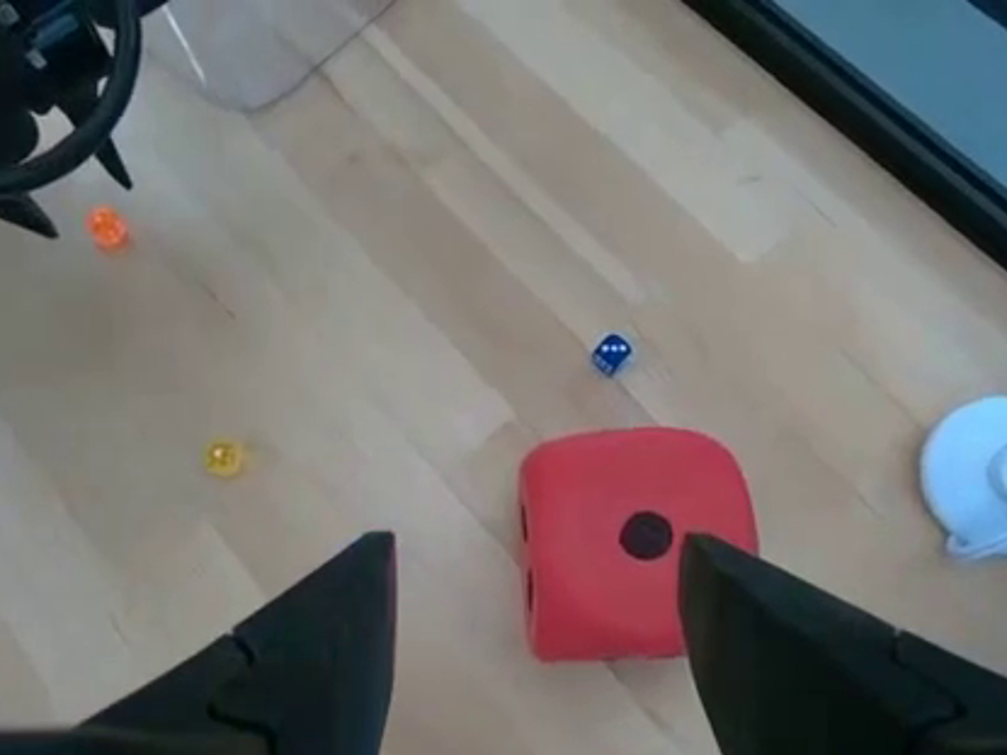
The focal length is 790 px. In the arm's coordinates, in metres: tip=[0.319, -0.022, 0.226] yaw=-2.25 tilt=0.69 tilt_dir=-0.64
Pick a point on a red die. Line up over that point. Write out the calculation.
Red die: at (636, 540)
Spot straight below the gripper: (514, 661)
Error right in the image: about 0.042 m
Error up in the image: about 0.036 m
Image right, in the arm's axes = (cos(yaw), sin(yaw)) = (cos(-2.25), sin(-2.25)) = (-0.628, -0.778)
Image up, in the arm's axes = (-sin(yaw), cos(yaw)) = (0.778, -0.628)
Move = error right * image right + error up * image up = 0.042 * (-0.628, -0.778) + 0.036 * (0.778, -0.628) = (0.002, -0.055) m
Target = tip + move = (0.319, -0.022) + (0.002, -0.055) = (0.321, -0.077) m
Distance to move = sqrt(0.002^2 + (-0.055)^2) = 0.055 m
Lined up before moving (within 0.02 m)? 0.055 >= 0.02, so no
